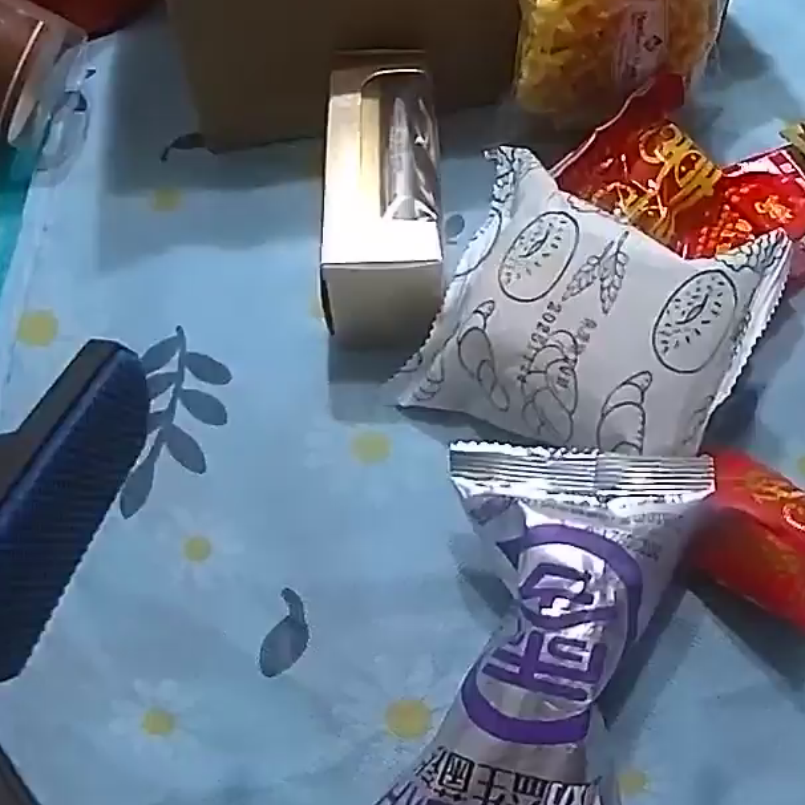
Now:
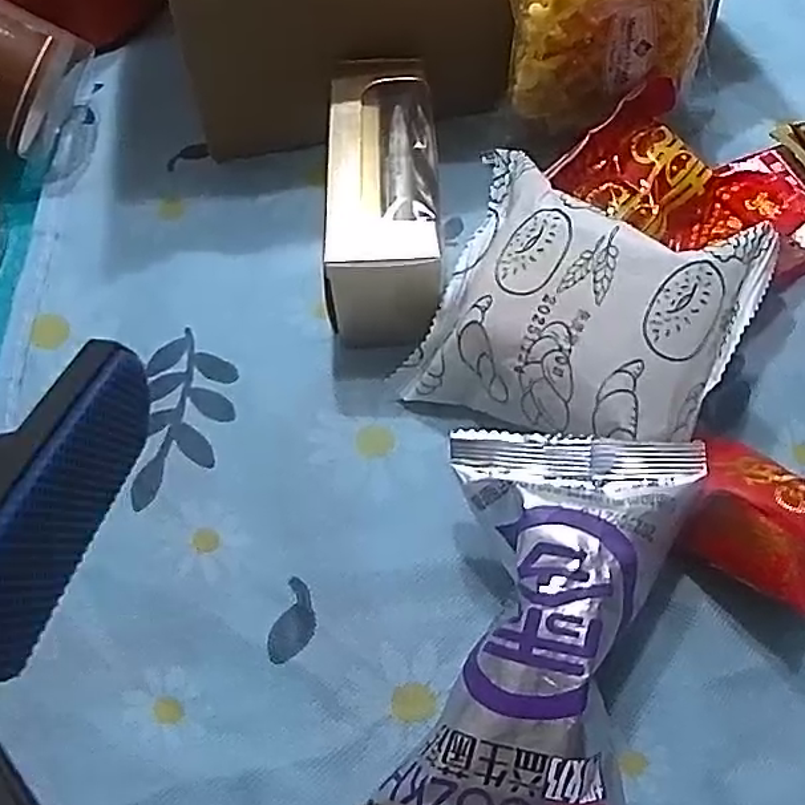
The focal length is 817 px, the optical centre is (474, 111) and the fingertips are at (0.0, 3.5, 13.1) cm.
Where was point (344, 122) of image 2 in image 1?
[343, 115]
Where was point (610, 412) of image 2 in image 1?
[616, 425]
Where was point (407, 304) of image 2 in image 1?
[406, 307]
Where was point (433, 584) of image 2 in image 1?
[431, 597]
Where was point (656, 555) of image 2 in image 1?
[662, 575]
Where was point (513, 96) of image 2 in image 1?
[518, 90]
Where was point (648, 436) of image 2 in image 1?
[655, 451]
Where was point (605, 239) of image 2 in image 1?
[613, 245]
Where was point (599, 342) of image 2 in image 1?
[606, 352]
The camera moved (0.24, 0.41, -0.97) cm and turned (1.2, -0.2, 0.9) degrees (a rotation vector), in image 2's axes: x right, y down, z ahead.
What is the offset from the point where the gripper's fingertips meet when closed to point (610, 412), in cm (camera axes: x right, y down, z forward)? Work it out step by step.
In image 1: (616, 425)
Lens distortion: significant, but it mostly cancels in the depth
Corrected for the turn = (616, 425) rotated by (-1.2, 0.2, -0.9) degrees = (625, 443)
Shift in y = 443 - 412 = 31 px
Pixels from centre = 443 - 111 = 332 px
Depth = (focal length * move down - pixels from centre * move ahead) / shift = (817 * 0.41 - 332 * (-0.97)) / 31 = (334.97 - (-322.04)) / 31 = 657.01 / 31 = 21.2 cm
Right of the camera ≈ 3.7 cm
Down from the camera ≈ 8.3 cm
From the fingertips = (right, down, depth) - fingertips = (3.7, 8.3, 21.2) - (0.0, 3.5, 13.1) = (3.7, 4.8, 8.1) cm
Between the fingers? no
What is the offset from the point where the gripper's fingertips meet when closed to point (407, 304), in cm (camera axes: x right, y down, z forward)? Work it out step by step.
In image 1: (406, 307)
Lens distortion: small
Corrected for the turn = (406, 307) rotated by (-1.2, 0.2, -0.9) degrees = (412, 326)
Shift in y = 326 - 304 = 22 px
Pixels from centre = 326 - 111 = 215 px
Depth = (focal length * move down - pixels from centre * move ahead) / shift = (817 * 0.41 - 215 * (-0.97)) / 22 = (334.97 - (-208.55)) / 22 = 543.52 / 22 = 24.7 cm
Right of the camera ≈ -2.1 cm
Down from the camera ≈ 6.0 cm
From the fingertips = (right, down, depth) - fingertips = (-2.1, 6.0, 24.7) - (0.0, 3.5, 13.1) = (-2.1, 2.5, 11.6) cm
Between the fingers? no
